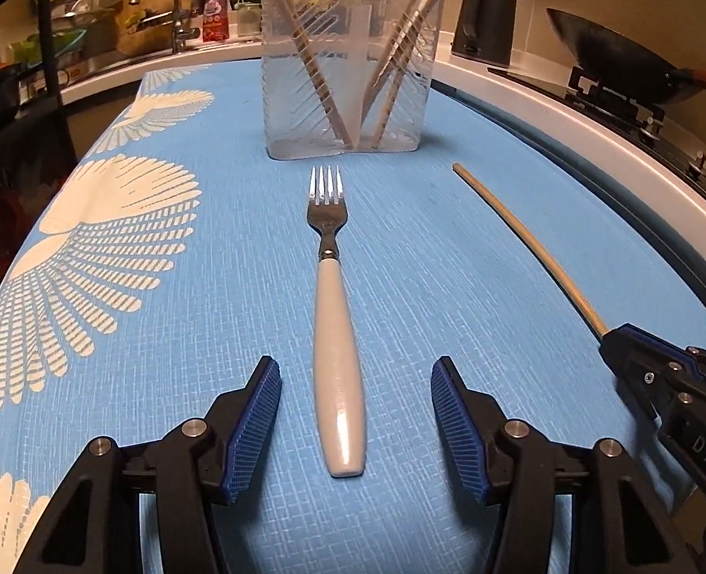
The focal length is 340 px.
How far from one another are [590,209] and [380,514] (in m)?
0.30

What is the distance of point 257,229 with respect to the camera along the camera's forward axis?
0.631 ft

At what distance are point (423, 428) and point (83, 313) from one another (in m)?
0.17

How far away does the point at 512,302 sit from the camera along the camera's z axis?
161 mm

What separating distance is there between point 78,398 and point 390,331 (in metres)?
0.14

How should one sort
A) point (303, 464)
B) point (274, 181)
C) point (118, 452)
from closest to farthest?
point (118, 452), point (303, 464), point (274, 181)

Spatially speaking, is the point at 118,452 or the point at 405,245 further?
the point at 405,245

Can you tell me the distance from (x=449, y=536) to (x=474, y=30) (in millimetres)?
872

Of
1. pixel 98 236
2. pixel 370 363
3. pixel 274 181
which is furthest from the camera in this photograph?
pixel 274 181

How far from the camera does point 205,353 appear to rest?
0.429ft

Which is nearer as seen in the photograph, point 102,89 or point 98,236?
point 98,236

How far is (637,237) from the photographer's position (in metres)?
0.23

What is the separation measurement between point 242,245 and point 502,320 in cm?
14.3

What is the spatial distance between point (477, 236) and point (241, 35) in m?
1.32

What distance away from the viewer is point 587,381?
0.13 meters

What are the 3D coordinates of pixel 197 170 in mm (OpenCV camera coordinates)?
(-126, -93, 241)

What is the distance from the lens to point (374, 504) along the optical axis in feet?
0.30

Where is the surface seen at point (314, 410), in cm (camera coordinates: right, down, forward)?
(-1.4, 4.5, 11.7)

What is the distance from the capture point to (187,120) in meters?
0.33

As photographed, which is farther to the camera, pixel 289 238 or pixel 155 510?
pixel 289 238

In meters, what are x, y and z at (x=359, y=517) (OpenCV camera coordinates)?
(0.002, 0.073, 0.089)

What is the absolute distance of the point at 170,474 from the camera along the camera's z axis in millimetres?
59

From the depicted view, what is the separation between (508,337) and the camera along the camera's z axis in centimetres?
14.4
